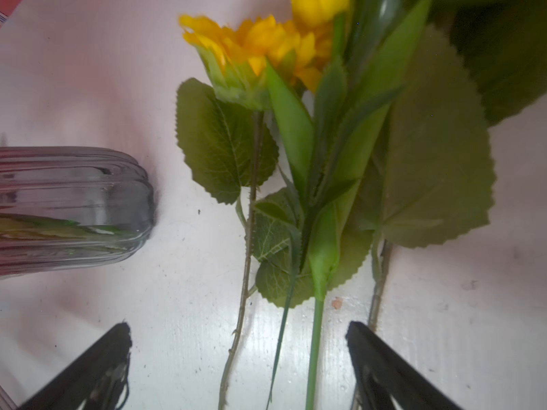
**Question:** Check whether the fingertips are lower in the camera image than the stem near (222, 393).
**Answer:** No.

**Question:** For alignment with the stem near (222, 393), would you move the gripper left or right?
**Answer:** Relative to my fingers, the stem near (222, 393) is on my left.

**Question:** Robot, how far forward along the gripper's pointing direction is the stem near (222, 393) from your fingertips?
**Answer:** Depth-wise, along the approach, the stem near (222, 393) lies in front of the fingers by 4.5 centimeters.

